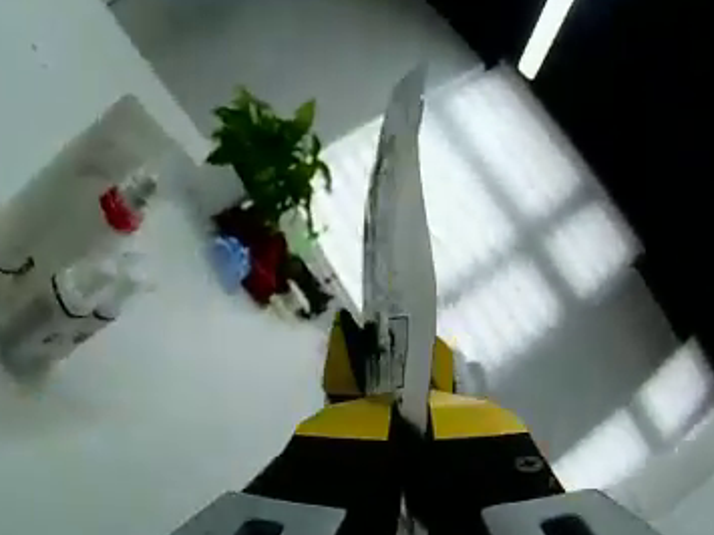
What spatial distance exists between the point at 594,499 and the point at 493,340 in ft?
7.801

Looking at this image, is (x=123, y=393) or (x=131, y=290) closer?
(x=131, y=290)

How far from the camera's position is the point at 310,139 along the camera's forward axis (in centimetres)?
110.4

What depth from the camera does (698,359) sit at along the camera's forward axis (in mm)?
2242

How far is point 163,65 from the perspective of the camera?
2.504 meters

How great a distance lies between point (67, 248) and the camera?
0.797 ft

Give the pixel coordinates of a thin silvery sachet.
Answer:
(399, 218)

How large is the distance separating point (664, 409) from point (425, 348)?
306.0 centimetres

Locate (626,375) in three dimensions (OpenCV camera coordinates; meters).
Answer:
(1.664, 0.737, 2.241)

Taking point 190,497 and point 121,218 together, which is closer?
point 121,218

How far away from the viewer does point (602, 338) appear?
227.9 centimetres

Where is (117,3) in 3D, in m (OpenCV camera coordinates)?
(-1.996, -2.001, 2.516)

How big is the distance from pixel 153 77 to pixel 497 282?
6.579ft

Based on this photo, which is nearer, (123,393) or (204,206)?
(123,393)

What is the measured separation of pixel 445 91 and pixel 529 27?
0.878 metres

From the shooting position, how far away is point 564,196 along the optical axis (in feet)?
7.929

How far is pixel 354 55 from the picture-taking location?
2529 millimetres

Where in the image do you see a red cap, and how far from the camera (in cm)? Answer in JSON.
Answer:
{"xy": [125, 208], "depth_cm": 25.5}

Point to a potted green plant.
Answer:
(270,149)

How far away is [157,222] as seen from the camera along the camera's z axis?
0.676 m

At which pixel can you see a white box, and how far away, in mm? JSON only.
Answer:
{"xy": [57, 188], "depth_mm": 198}
